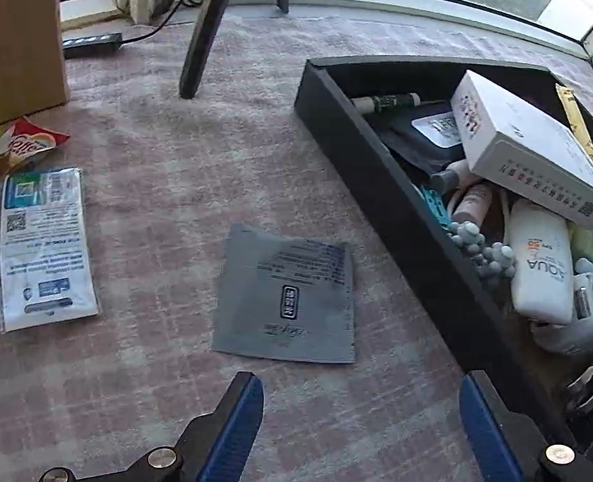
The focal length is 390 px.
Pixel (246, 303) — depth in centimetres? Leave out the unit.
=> 20.9
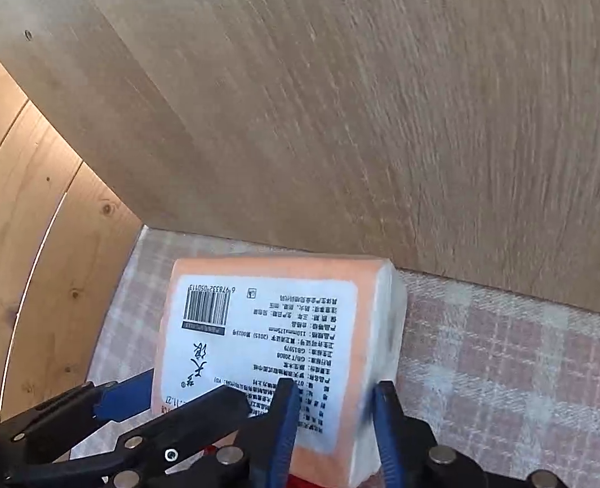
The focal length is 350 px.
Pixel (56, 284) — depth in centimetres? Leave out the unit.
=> 26.1
